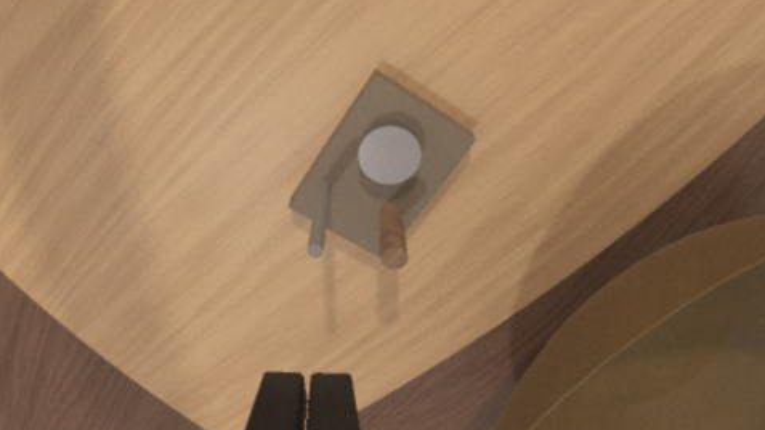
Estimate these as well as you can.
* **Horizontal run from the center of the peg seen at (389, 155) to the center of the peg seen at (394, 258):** 3.1 centimetres
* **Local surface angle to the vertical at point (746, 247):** 9°
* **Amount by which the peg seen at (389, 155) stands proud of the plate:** 0.9 centimetres
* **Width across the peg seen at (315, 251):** 0.6 centimetres
